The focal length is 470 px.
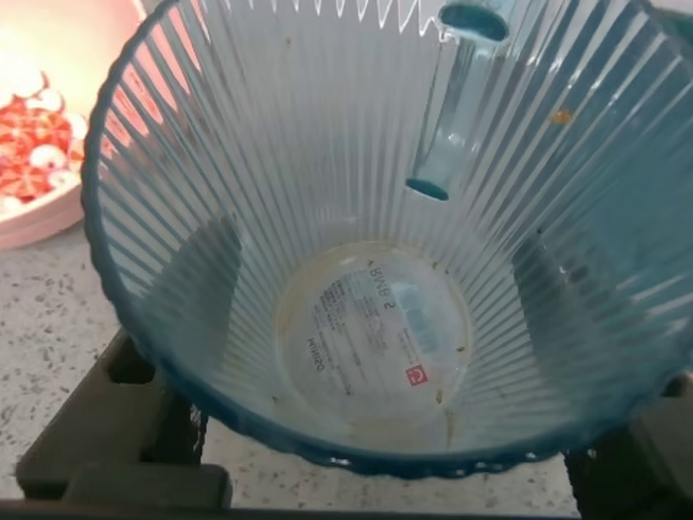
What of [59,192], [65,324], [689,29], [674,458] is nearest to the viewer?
[674,458]

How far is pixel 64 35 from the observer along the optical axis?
20.8 cm

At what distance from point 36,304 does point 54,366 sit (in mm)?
29

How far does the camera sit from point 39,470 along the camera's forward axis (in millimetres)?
62

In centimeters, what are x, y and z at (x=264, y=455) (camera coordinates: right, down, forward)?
(-3.6, 8.7, 20.6)

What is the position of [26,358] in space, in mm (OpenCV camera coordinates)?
(-136, 42, 194)

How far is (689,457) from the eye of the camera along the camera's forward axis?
0.070m

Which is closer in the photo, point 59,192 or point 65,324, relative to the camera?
point 59,192

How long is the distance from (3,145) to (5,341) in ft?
0.286

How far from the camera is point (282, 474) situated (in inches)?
8.08

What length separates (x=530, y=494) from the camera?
0.764ft

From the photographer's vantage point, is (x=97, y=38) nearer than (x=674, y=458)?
No

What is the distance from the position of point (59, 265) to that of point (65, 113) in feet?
0.245

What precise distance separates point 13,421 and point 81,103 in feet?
0.484

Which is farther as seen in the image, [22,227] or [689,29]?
[689,29]

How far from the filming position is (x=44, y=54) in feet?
0.708

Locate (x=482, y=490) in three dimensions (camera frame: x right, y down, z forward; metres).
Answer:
(0.066, 0.112, 0.227)

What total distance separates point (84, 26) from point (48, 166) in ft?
0.209

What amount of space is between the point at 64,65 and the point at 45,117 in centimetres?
2.7

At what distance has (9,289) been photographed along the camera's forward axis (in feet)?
0.660

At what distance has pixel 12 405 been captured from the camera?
0.612 feet

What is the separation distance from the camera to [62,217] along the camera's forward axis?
0.172 metres

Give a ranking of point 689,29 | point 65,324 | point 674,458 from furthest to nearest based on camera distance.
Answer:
1. point 689,29
2. point 65,324
3. point 674,458
